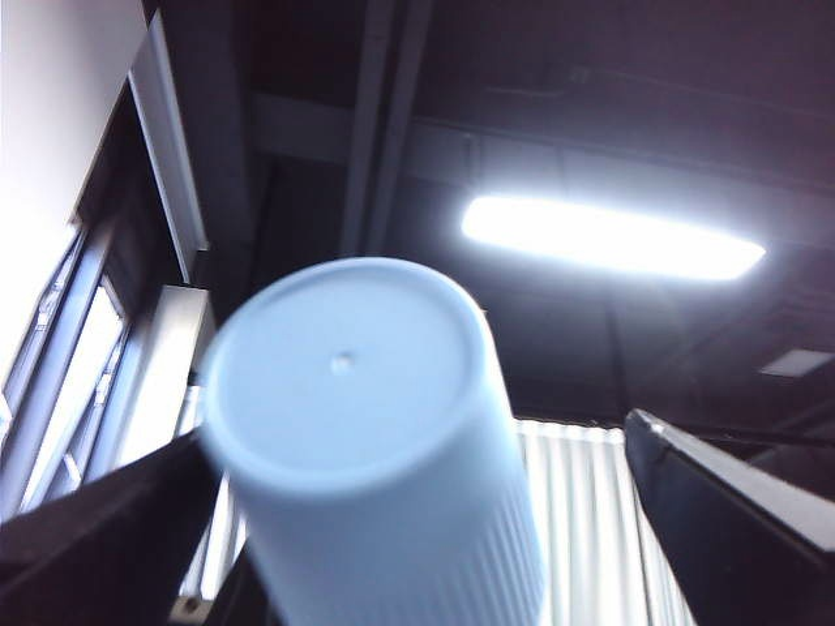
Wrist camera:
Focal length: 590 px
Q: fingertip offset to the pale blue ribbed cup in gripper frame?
Left by 0.009 m, up by 0.022 m and back by 0.034 m.
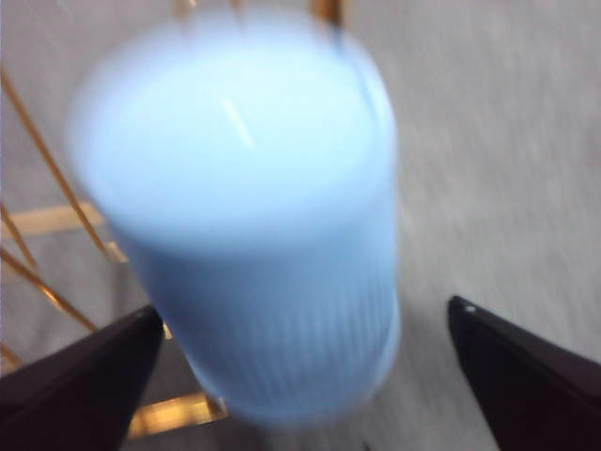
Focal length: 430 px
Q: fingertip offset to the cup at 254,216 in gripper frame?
Left by 0.010 m, up by 0.046 m and back by 0.041 m.
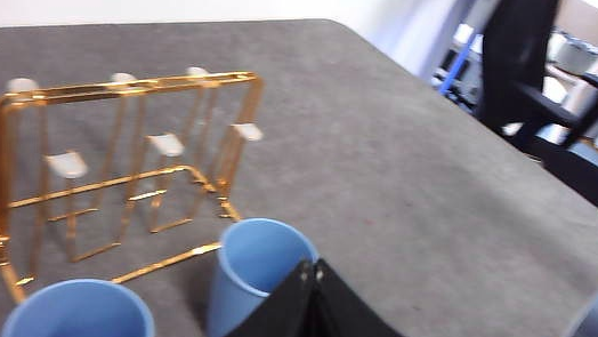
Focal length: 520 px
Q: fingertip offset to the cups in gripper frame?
Left by 0.160 m, down by 0.151 m and forward by 0.178 m.
